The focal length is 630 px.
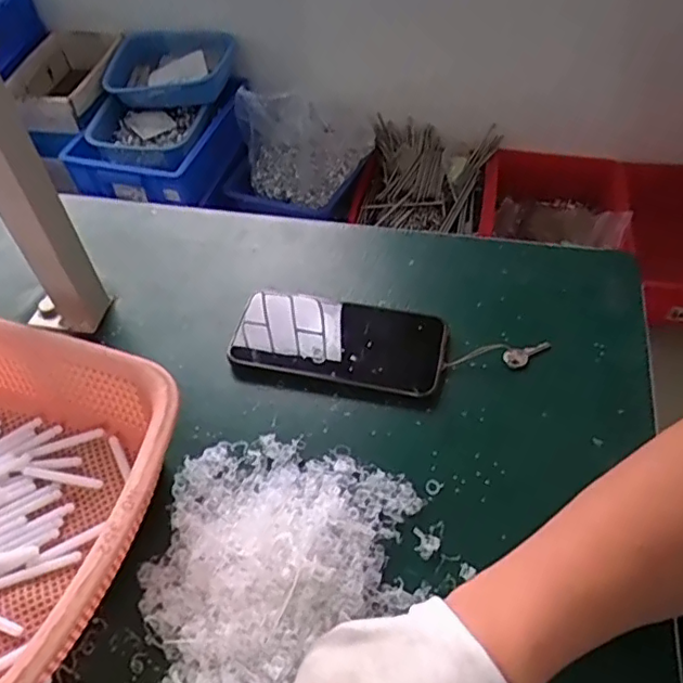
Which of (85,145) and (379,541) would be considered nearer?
(379,541)

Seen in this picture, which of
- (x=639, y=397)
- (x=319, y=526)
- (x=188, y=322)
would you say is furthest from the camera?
(x=188, y=322)

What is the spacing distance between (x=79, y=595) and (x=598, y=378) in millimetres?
366

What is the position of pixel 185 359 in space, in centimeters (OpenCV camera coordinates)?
(-12.1, 1.4, 49.1)

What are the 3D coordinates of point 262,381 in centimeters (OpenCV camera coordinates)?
(-5.9, 3.0, 47.4)

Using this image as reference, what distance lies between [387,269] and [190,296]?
169mm

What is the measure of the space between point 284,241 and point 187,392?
6.62 inches

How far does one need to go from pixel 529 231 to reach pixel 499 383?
1.07 m

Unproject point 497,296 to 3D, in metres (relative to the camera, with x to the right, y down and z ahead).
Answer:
(0.126, -0.037, 0.512)

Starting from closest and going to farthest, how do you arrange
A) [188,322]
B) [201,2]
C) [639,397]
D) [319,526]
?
1. [319,526]
2. [639,397]
3. [188,322]
4. [201,2]

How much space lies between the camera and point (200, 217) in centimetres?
58.5

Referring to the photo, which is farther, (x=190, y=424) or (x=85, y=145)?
(x=85, y=145)

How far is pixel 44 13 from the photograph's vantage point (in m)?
1.48

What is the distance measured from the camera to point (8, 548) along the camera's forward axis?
40.0cm

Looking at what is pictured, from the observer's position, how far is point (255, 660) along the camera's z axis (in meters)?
0.34

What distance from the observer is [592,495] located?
35.3cm

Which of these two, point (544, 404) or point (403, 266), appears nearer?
point (544, 404)

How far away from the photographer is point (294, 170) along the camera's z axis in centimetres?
139.2

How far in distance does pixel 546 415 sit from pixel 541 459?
1.36 inches

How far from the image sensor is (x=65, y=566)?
0.39m

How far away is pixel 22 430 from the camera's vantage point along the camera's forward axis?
45.2 cm

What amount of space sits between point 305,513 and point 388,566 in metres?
0.06

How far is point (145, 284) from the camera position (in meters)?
0.55
